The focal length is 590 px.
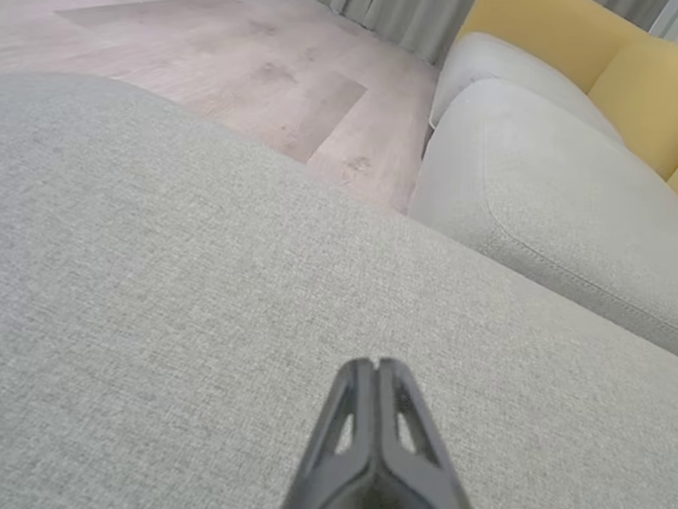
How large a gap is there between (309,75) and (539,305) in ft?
6.157

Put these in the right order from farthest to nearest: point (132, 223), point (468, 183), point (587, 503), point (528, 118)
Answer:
point (528, 118) → point (468, 183) → point (132, 223) → point (587, 503)

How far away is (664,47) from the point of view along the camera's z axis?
2137mm

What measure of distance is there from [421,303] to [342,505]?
9.55 inches

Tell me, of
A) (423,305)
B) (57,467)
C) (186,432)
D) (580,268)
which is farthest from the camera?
(580,268)

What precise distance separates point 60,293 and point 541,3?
114.30 inches

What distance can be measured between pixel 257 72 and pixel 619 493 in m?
1.808

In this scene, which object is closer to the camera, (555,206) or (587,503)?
(587,503)

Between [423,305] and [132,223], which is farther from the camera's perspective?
[423,305]

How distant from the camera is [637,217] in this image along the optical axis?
809mm

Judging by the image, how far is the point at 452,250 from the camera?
0.410 meters

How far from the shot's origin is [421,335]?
0.279m

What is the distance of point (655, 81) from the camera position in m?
1.967

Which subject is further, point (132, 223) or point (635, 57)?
point (635, 57)

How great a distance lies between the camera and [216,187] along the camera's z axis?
1.095 feet

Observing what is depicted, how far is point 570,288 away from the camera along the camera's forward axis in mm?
613

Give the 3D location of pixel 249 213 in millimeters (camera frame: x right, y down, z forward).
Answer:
(-47, -21, 318)

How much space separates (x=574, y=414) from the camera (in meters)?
0.274

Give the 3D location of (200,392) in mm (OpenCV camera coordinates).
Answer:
(-47, 47, 196)

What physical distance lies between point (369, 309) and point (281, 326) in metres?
0.054

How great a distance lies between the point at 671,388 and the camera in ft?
1.166

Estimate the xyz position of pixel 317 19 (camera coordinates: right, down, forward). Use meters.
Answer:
(-0.100, -1.152, 3.075)

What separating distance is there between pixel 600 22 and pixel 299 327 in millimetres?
2821
